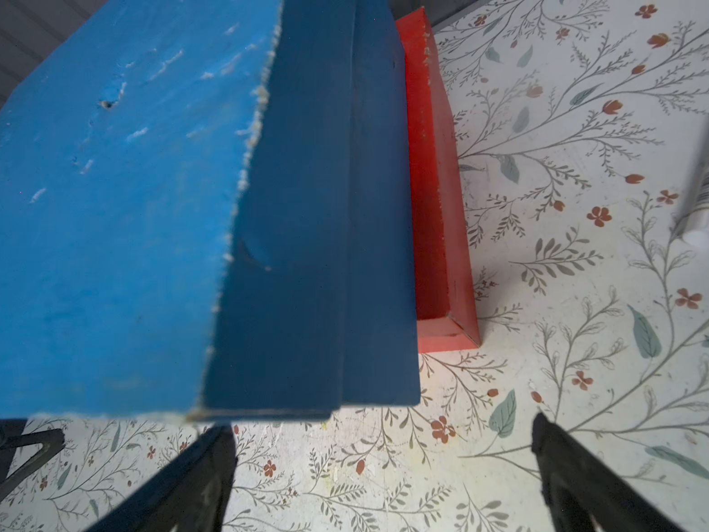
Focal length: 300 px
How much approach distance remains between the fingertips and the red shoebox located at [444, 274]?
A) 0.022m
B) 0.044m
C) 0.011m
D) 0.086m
D) 0.086m
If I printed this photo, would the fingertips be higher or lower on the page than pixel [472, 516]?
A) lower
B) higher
B) higher
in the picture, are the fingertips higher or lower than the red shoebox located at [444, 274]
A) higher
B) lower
B) lower
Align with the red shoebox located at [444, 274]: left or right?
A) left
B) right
B) right
